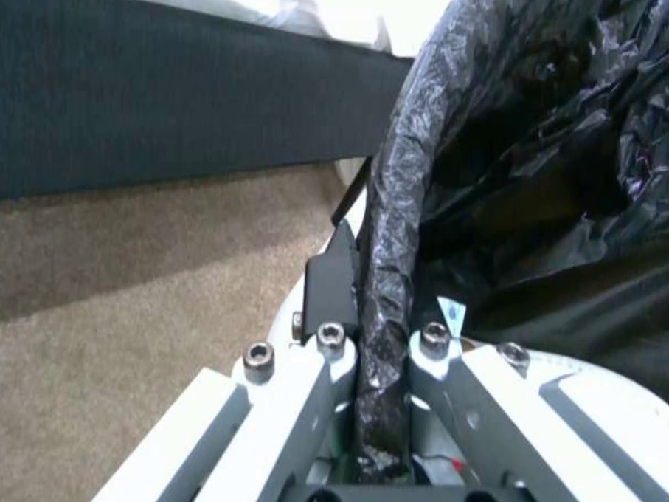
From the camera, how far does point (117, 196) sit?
557 millimetres

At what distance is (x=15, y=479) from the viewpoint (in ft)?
1.180

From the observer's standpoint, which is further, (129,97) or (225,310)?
(225,310)

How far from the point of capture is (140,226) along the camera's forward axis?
21.90 inches

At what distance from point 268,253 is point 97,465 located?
13.89 inches

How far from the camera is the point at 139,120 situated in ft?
1.044

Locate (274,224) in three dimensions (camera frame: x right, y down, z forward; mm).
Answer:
(-118, -40, 707)

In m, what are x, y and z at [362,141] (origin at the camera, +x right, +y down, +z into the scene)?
(0.044, -0.131, 0.574)

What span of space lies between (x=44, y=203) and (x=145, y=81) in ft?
1.056

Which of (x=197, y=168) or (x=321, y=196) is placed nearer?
(x=197, y=168)

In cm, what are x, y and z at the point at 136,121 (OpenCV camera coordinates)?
(-17.8, -8.7, 31.6)

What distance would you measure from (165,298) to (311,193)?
0.373 metres

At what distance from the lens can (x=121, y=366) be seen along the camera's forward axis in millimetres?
456

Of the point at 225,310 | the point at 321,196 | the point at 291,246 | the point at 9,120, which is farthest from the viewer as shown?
the point at 321,196

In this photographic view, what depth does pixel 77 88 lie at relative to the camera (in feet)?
0.883

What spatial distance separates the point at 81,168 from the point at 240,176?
1.349ft

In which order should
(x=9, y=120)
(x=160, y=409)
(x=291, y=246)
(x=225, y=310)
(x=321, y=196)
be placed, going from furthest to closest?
(x=321, y=196) > (x=291, y=246) > (x=225, y=310) > (x=160, y=409) > (x=9, y=120)

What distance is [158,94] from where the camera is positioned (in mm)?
311

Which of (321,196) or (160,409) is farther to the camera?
(321,196)

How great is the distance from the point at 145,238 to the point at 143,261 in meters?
0.034

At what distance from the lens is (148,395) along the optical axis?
0.458 metres

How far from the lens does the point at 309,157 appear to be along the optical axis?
1.683 ft

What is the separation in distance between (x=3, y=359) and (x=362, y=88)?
49.3cm
